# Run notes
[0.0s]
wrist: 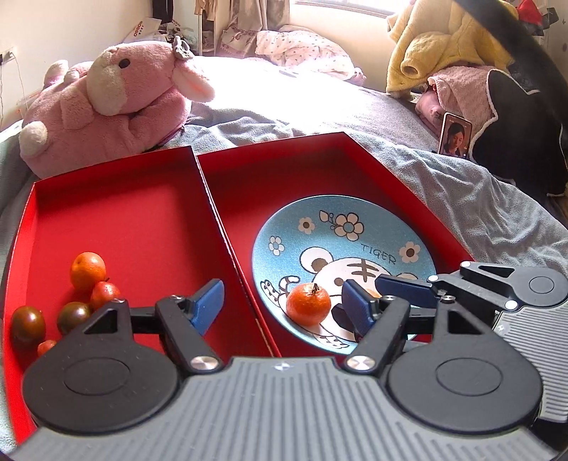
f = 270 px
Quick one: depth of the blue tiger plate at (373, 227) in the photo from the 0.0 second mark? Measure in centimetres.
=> 32.6
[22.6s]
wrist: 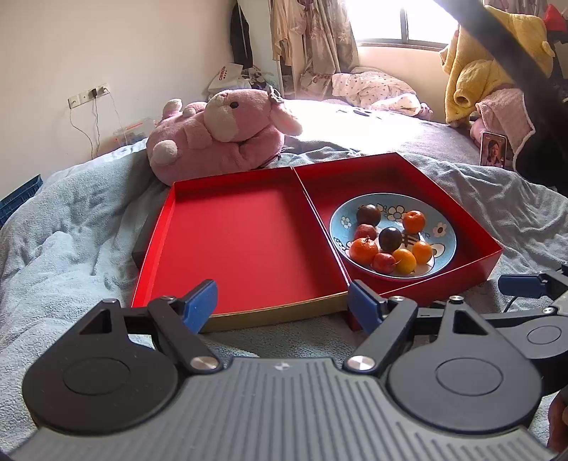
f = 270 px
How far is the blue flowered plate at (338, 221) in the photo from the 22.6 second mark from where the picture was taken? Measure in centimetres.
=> 42.2
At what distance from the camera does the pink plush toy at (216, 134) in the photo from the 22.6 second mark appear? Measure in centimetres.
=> 59.2
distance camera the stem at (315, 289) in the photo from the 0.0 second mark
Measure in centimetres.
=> 22.6
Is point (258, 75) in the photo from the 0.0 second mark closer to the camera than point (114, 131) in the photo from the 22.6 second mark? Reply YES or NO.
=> YES.
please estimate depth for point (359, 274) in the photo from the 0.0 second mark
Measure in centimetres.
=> 28.8
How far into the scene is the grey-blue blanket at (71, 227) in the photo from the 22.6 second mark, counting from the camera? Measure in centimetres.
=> 45.0
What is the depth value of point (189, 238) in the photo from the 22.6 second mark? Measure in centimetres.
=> 39.7
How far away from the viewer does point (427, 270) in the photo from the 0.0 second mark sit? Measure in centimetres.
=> 26.8
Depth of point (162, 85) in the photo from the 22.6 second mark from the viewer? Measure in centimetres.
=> 185.2
